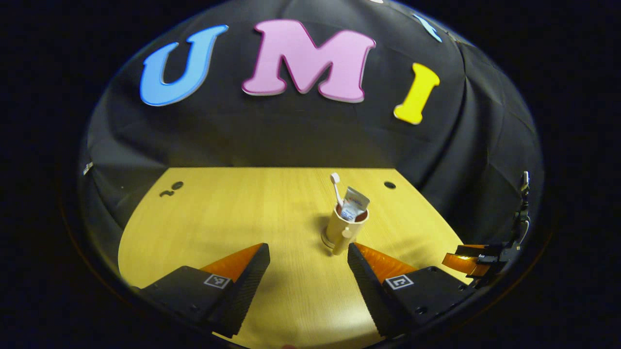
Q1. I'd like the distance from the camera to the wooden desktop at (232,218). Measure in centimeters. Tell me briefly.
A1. In this image, the depth of the wooden desktop at (232,218) is roughly 35.7 cm.

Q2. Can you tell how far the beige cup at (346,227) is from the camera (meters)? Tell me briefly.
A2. The beige cup at (346,227) is at a depth of 0.273 m.

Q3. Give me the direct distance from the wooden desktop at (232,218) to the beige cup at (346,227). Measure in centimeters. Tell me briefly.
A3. The distance from the wooden desktop at (232,218) to the beige cup at (346,227) is 28.2 cm.

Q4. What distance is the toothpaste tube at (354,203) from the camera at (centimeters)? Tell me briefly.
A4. The distance between the lens and the toothpaste tube at (354,203) is 27.4 cm.

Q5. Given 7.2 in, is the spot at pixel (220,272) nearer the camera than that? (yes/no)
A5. yes

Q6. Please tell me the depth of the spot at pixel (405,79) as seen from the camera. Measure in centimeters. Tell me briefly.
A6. The distance from the camera to the spot at pixel (405,79) is 34.6 cm.

